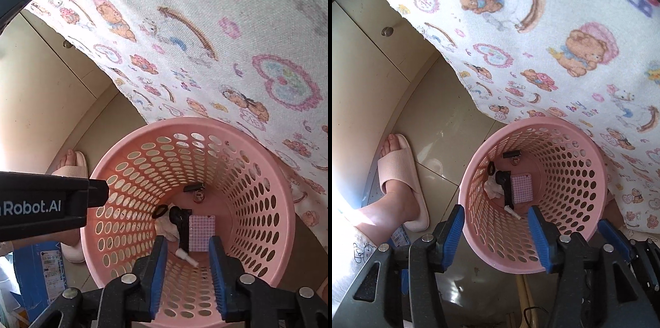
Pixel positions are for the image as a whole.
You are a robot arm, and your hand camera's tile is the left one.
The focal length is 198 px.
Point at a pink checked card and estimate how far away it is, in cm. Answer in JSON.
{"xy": [202, 233], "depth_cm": 38.0}
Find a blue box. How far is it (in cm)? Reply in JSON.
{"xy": [44, 273], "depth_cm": 34.9}
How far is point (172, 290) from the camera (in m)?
0.266
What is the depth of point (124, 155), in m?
0.231
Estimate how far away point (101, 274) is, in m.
0.203
